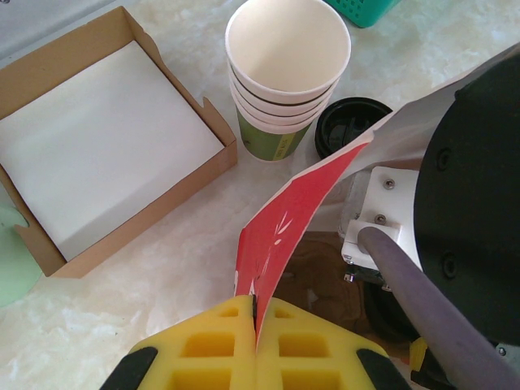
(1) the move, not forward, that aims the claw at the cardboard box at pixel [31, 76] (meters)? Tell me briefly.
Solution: Shift it 0.244 meters to the left and 0.040 meters up.
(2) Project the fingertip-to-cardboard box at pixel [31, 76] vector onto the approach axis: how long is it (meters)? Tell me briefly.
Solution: I'd say 0.293 meters.
